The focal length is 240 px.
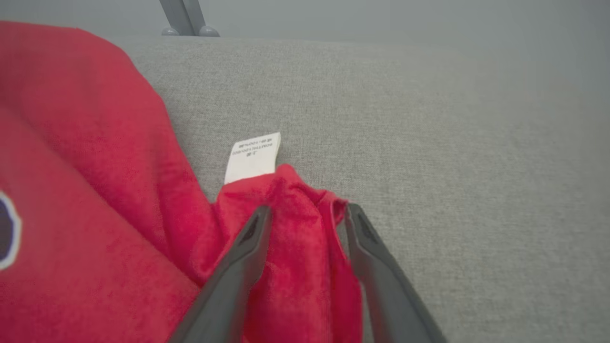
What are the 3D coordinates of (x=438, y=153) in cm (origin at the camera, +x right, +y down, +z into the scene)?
(9.0, -1.3, 15.3)

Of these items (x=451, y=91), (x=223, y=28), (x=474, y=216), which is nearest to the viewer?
(x=474, y=216)

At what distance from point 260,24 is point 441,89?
0.390m

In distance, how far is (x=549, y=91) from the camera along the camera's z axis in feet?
0.702

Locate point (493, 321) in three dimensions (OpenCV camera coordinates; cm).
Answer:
(8.4, 6.5, 9.8)

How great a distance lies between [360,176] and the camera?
5.43 inches

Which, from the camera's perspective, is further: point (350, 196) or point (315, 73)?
point (315, 73)

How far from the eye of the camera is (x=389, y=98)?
187 mm

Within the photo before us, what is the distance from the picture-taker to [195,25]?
477 millimetres

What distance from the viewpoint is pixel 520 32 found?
1.277ft

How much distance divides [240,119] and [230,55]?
0.092m

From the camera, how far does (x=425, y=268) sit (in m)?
0.109

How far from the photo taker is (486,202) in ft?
0.435

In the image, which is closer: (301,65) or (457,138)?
(457,138)

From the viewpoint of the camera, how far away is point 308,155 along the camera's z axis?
0.472 ft

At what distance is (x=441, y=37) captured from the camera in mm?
423

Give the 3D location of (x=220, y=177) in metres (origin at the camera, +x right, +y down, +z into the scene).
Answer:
(-0.045, 0.003, 0.132)

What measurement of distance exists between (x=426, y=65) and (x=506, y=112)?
82mm

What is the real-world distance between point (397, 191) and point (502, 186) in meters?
0.070

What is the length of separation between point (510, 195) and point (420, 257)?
7.8 cm

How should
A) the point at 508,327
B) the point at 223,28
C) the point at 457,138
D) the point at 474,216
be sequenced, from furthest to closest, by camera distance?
the point at 223,28
the point at 457,138
the point at 474,216
the point at 508,327

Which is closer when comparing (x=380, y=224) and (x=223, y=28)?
(x=380, y=224)

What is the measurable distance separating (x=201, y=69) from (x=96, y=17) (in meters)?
0.498
